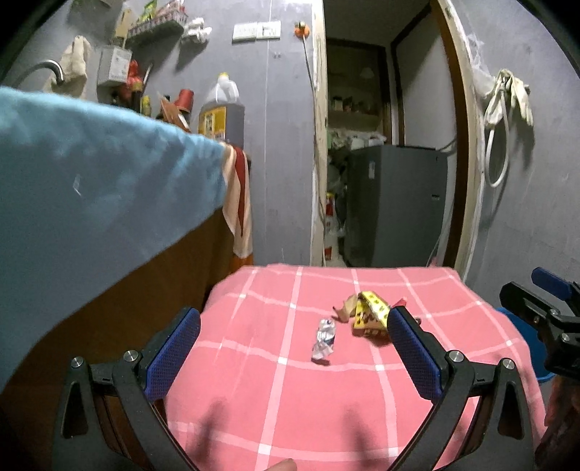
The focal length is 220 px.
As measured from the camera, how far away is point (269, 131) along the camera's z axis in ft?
2.163

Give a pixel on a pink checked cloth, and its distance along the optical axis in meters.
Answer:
(290,399), 0.161 meters

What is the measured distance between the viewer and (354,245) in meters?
1.452

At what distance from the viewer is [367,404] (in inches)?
5.91

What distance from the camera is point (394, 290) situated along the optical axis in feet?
1.184

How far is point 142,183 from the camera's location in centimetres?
14.9

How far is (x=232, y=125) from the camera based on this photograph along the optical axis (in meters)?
0.511

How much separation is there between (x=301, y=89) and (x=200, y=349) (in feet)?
2.454

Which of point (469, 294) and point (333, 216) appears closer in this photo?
point (469, 294)

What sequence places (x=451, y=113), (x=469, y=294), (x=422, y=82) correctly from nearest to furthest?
(x=469, y=294), (x=451, y=113), (x=422, y=82)

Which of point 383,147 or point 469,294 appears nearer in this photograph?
point 469,294

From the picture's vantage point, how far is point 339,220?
5.567ft

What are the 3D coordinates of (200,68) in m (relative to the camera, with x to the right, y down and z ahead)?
(-0.318, -0.597, 0.579)

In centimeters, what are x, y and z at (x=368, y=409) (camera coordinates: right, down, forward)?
(7.0, 15.5, 14.5)

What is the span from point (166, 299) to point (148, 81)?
87.6cm

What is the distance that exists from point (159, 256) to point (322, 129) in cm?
64.7

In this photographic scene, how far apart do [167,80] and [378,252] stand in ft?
4.245

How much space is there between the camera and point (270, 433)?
126 millimetres
